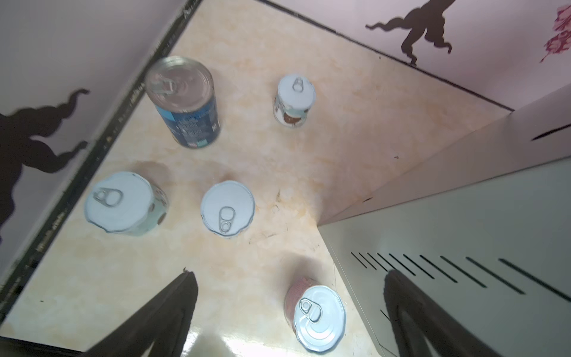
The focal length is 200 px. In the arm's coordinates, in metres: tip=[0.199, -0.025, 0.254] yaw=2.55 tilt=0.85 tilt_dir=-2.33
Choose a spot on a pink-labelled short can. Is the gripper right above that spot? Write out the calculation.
Pink-labelled short can: pixel (314, 309)
Going straight down, the gripper lands at: (256, 262)
Offset right in the image ≈ 0.076 m
Offset up in the image ≈ -0.052 m
Image right, in the arm's axes = (cos(yaw), sin(yaw)) = (cos(2.55), sin(2.55)) = (-0.830, 0.558)
Image up, in the arm's axes = (-sin(yaw), cos(yaw)) = (-0.558, -0.830)
Move = offset right × image right + offset up × image up = 0.076 × (-0.830, 0.558) + (-0.052) × (-0.558, -0.830) = (-0.034, 0.086) m
Goal = tip + move = (0.199, -0.025) + (-0.034, 0.086) = (0.165, 0.061) m
Distance to move = √((-0.034)² + 0.086²) = 0.092 m
Lined up (within 0.02 m)? 0.092 ≥ 0.02, so no
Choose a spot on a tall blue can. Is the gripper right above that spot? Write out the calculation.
Tall blue can: pixel (179, 83)
Going straight down, the gripper lands at: (256, 262)
Offset right in the image ≈ -0.122 m
Offset up in the image ≈ 0.218 m
Image right, in the arm's axes = (cos(yaw), sin(yaw)) = (cos(2.55), sin(2.55)) = (-0.830, 0.558)
Image up, in the arm's axes = (-sin(yaw), cos(yaw)) = (-0.558, -0.830)
Move = offset right × image right + offset up × image up = -0.122 × (-0.830, 0.558) + 0.218 × (-0.558, -0.830) = (-0.020, -0.249) m
Goal = tip + move = (0.199, -0.025) + (-0.020, -0.249) = (0.179, -0.274) m
Distance to move = √((-0.020)² + (-0.249)²) = 0.250 m
Lined up (within 0.02 m)? 0.250 ≥ 0.02, so no
